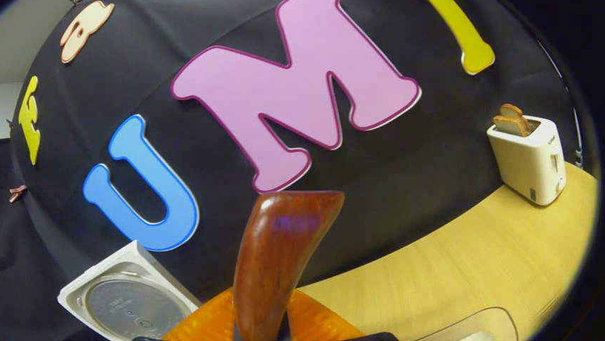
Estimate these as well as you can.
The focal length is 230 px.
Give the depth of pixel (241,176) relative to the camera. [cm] 40.1 cm
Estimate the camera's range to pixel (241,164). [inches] 15.4 in
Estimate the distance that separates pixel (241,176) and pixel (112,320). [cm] 39.2 cm
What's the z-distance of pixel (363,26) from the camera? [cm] 31.5 cm
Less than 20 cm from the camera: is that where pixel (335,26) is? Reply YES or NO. NO
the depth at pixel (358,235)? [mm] 492 mm
